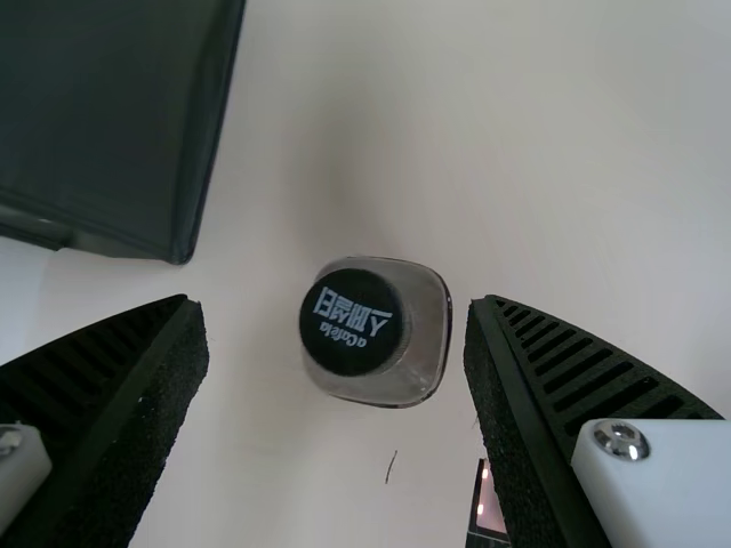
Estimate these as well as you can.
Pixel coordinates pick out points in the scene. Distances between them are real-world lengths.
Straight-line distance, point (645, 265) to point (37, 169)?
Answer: 0.365m
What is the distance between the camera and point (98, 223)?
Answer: 0.278m
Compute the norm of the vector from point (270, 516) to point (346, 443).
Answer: 0.074m
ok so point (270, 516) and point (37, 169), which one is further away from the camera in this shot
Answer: point (270, 516)
